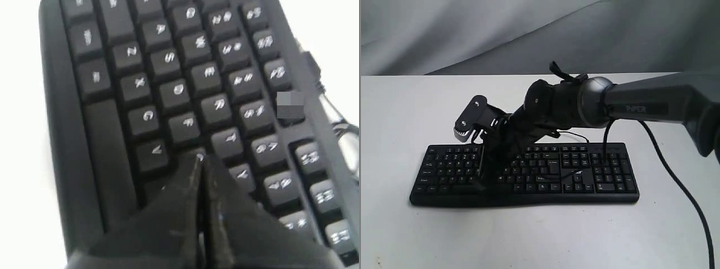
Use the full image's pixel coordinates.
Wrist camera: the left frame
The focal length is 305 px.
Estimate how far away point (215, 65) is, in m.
0.167
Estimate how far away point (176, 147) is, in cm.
15.5
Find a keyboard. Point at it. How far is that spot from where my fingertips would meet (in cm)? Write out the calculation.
Where the fingertips would meet: at (202, 193), depth ≈ 12.0 cm
Keyboard: at (187, 52), depth ≈ 16.8 cm
Forward = object depth − fingertip depth = 16.8 − 12.0 = 4.8 cm
Right of the fingertips ≈ -0.8 cm
Down from the fingertips ≈ -6.4 cm
Distance = √(forward² + right² + down²) = √(4.8² + (-0.8)² + (-6.4)²) = 8.0 cm
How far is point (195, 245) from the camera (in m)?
0.058
